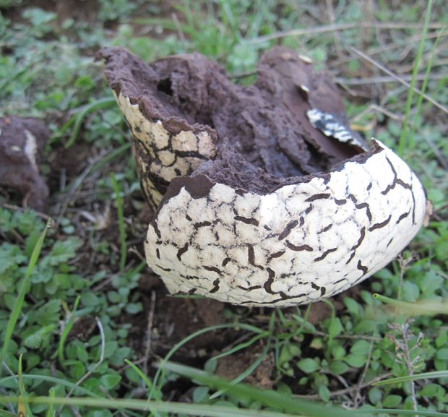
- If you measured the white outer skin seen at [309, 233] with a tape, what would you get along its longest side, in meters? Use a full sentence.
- The estimate for the length of the white outer skin seen at [309, 233] is 0.09 m.
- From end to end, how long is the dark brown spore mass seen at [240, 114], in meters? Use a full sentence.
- The actual length of the dark brown spore mass seen at [240, 114] is close to 0.10 m.
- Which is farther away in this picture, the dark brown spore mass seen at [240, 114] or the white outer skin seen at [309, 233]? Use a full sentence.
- When the dark brown spore mass seen at [240, 114] and the white outer skin seen at [309, 233] are compared by camera distance, the farther is the dark brown spore mass.
